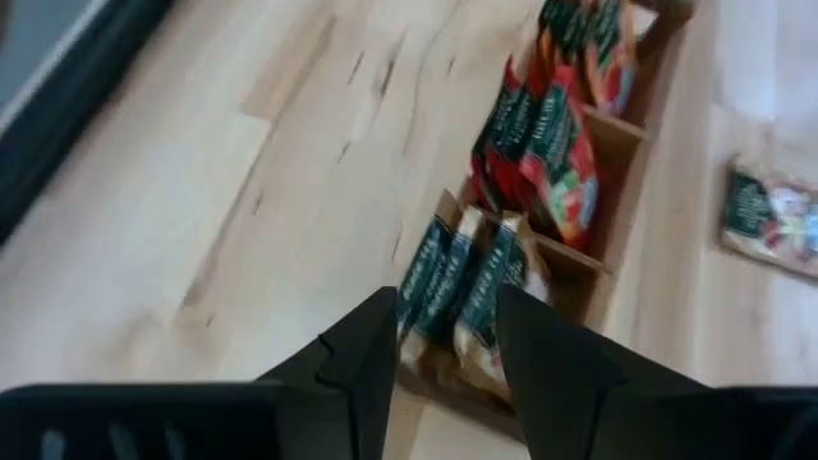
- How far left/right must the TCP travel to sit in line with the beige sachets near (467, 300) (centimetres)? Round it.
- Right by 1 centimetre
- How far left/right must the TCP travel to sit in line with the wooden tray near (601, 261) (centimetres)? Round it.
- Right by 7 centimetres
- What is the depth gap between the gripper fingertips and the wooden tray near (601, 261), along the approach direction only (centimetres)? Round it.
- 7 centimetres
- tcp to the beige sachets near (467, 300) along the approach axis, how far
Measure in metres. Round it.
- 0.04 metres
